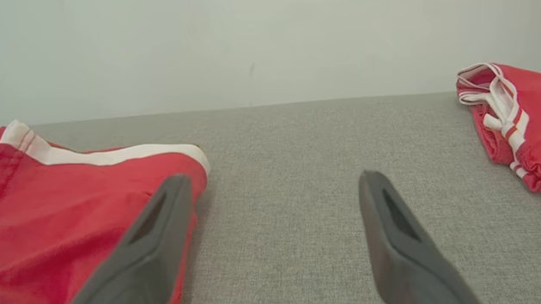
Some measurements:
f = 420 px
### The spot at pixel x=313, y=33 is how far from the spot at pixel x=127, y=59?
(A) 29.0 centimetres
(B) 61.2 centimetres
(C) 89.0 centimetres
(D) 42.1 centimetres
(A)

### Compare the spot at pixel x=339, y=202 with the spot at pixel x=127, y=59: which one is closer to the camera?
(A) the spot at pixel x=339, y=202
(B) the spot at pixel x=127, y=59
(A)

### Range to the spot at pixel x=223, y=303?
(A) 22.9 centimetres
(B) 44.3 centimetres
(A)

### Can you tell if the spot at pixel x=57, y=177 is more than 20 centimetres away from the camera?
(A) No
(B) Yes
(B)

